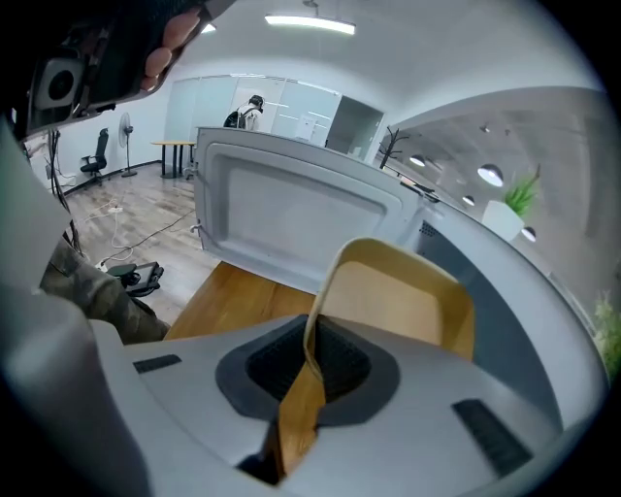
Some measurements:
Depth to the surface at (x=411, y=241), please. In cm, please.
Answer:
20.4 centimeters
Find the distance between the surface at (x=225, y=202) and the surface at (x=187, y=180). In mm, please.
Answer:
3253 millimeters
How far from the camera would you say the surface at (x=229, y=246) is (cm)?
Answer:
27.1 centimeters
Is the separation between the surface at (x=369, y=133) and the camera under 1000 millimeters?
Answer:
no
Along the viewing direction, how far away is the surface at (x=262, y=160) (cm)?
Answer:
18.0 centimeters
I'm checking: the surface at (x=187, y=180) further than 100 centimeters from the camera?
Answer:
yes
